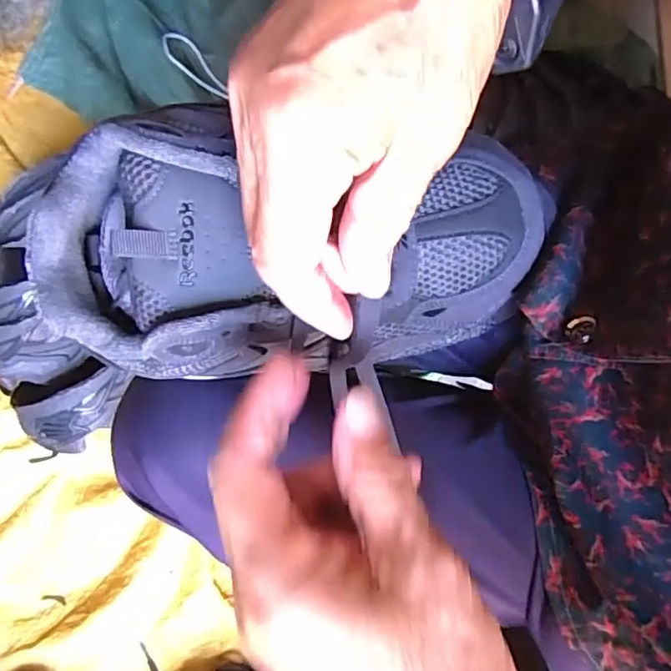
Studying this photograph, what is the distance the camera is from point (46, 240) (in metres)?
0.26

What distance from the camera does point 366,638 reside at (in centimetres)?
15.8

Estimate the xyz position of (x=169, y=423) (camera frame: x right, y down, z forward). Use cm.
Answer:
(-8.4, 4.4, 29.6)

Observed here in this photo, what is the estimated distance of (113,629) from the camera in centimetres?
67.6

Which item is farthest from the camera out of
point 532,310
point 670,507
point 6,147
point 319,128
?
point 6,147

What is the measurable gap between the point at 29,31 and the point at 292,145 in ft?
2.92

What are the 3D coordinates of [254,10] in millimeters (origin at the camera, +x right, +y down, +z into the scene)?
(-123, -491, 888)

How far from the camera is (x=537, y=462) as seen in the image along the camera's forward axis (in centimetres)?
32.9

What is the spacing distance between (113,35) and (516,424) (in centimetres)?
79.5

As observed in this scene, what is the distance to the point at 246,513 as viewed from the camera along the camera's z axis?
0.17 metres

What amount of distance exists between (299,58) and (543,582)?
28.5cm

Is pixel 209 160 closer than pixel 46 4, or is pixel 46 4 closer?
pixel 209 160

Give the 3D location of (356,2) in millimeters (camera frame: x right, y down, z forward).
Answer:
(6, -86, 152)

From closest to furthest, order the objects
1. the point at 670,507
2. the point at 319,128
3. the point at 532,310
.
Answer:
the point at 319,128
the point at 670,507
the point at 532,310

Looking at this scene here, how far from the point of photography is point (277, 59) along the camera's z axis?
0.16 meters

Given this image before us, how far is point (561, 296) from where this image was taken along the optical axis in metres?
0.28

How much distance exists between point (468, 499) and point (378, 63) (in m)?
0.24

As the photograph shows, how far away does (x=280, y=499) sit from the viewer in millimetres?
180

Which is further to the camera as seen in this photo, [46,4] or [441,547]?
[46,4]

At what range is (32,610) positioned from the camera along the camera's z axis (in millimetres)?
684

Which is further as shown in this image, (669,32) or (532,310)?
(669,32)

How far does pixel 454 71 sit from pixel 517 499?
0.23 m

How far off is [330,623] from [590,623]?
20.5cm
